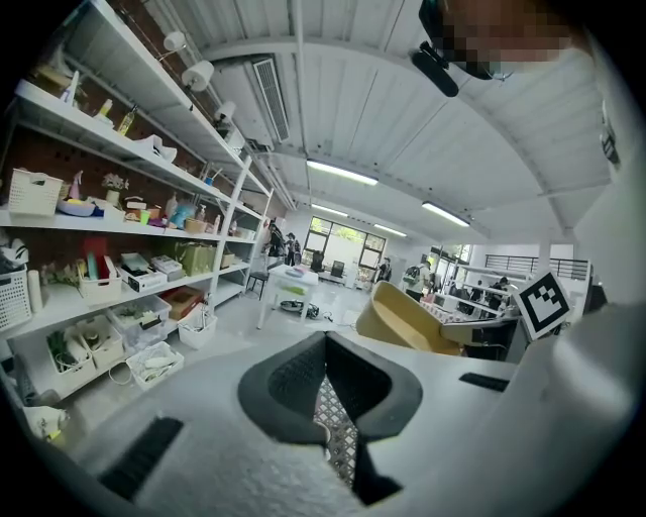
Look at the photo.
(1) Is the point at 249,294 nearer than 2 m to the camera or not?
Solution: No.
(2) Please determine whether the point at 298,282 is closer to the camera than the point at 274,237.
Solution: Yes.
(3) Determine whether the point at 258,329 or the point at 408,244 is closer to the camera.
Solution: The point at 258,329.
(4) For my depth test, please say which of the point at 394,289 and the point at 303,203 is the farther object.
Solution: The point at 303,203.
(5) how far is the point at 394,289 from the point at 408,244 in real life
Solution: 5.25 m.
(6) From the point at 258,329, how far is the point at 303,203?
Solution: 4.15 m.
